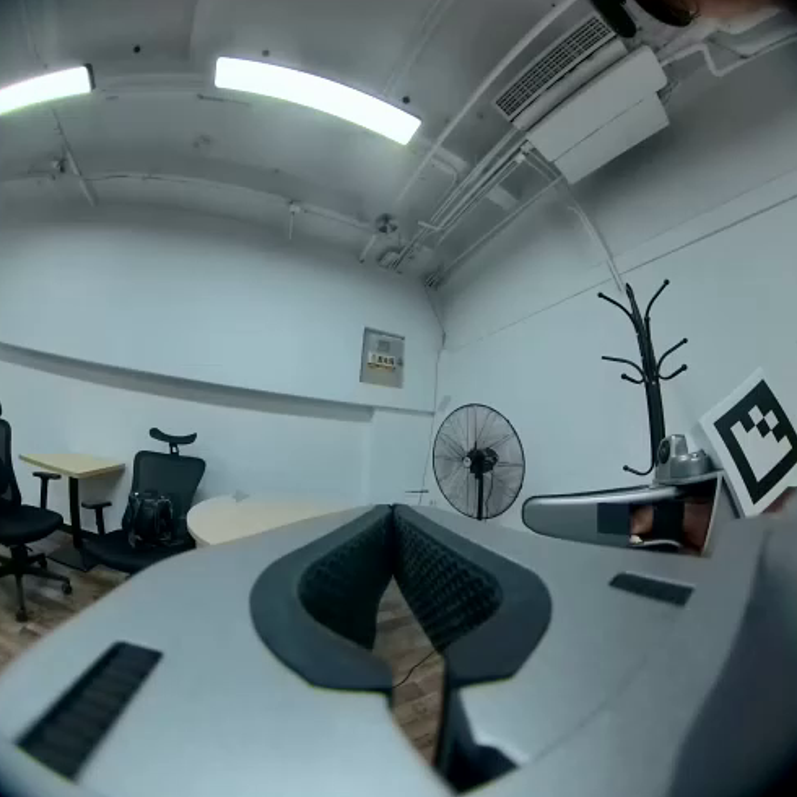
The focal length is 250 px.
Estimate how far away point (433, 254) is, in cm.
295.2
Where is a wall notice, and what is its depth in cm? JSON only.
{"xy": [383, 358], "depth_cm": 273.5}
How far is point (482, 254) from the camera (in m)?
2.712
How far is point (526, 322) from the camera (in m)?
2.077
